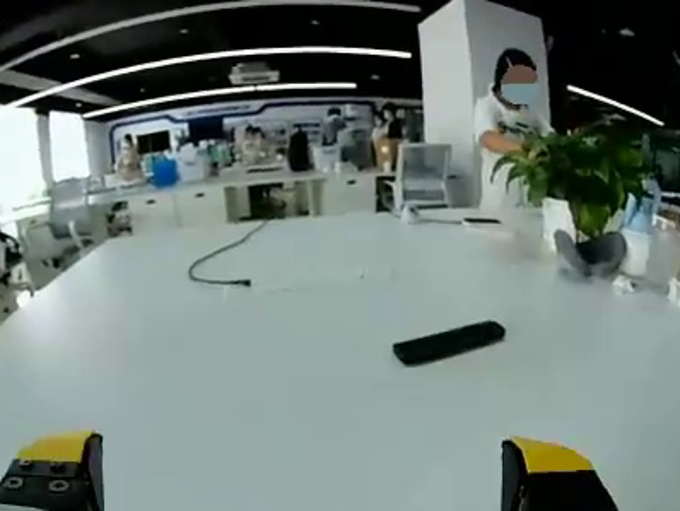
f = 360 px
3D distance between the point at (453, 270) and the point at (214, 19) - 373.1 cm
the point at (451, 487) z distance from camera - 21.8 cm
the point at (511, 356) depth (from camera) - 37.7 cm
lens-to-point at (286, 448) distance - 26.6 cm
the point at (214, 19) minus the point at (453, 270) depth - 235.7 cm
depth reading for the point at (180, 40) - 330.2 cm
